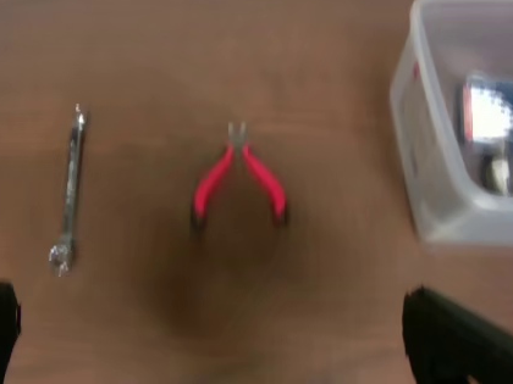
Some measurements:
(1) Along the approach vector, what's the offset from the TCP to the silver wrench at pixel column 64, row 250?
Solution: 18.6 cm
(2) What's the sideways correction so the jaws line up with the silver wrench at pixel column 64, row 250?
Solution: left by 11.8 cm
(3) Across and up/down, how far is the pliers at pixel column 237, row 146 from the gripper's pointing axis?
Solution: right by 2.5 cm; down by 7.4 cm
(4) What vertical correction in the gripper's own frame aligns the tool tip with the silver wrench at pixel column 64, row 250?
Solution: down by 13.0 cm
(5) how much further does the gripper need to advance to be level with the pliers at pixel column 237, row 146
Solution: 26.7 cm
